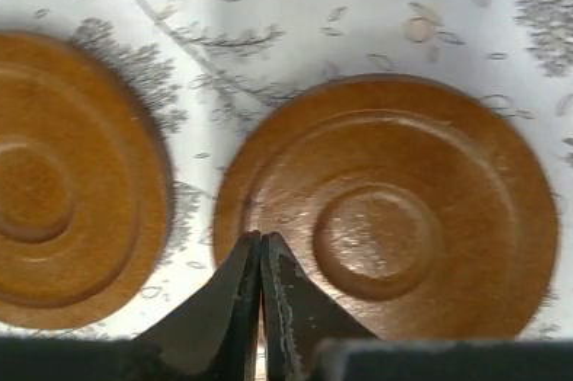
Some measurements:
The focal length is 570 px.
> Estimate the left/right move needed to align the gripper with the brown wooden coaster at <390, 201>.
Right by 0.041 m.
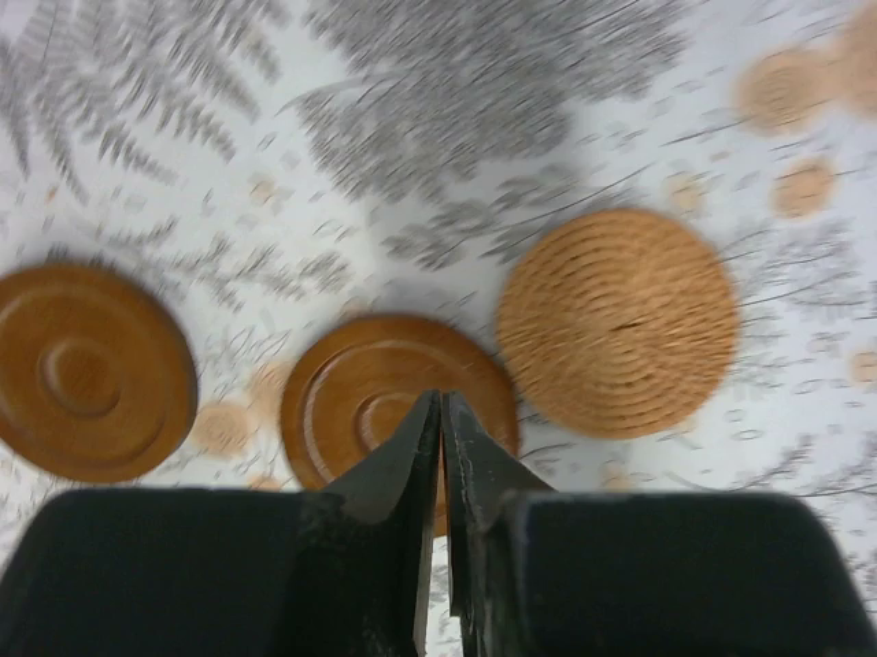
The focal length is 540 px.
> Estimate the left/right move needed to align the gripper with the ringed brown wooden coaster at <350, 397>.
Left by 0.041 m.
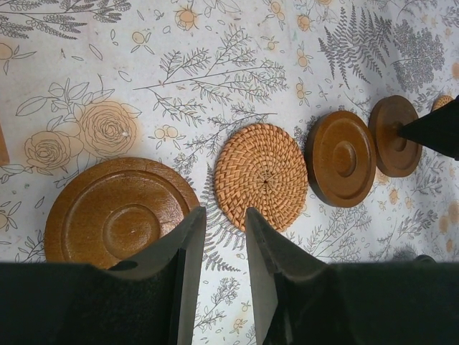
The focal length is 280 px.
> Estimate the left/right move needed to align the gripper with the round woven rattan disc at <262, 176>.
Right by 0.033 m.
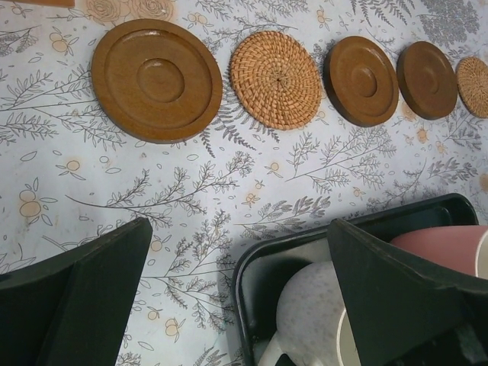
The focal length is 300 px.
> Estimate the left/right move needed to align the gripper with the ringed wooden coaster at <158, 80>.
Left by 0.071 m.
